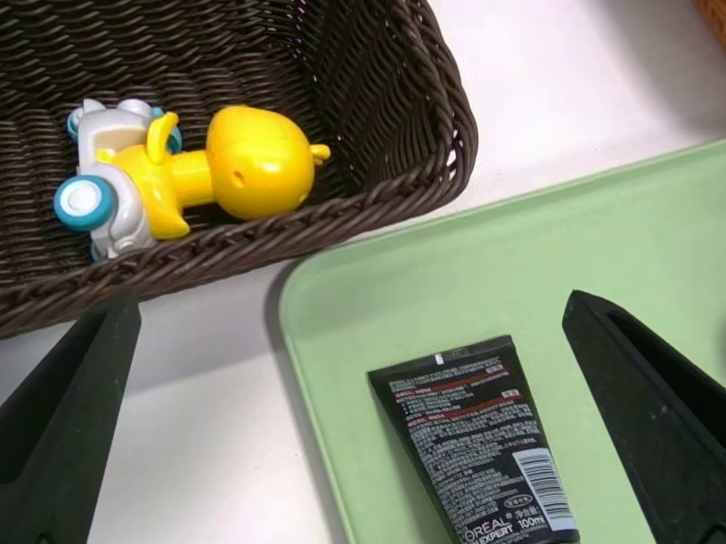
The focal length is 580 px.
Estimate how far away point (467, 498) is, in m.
0.245
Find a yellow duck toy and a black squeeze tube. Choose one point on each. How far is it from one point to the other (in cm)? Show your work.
Yellow duck toy: at (248, 174), depth: about 26.5 cm
Black squeeze tube: at (453, 394), depth: about 28.1 cm
Offset in the image plane: about 14.3 cm
Depth offset = 28.1 - 26.5 = 1.6 cm
Total distance = sqrt(offset in the image plane^2 + depth offset^2) = sqrt(14.3^2 + 1.6^2) = 14.4 cm
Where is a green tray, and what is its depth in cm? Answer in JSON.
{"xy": [719, 234], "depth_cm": 32.3}
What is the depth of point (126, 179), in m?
0.260
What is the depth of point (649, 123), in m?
0.351
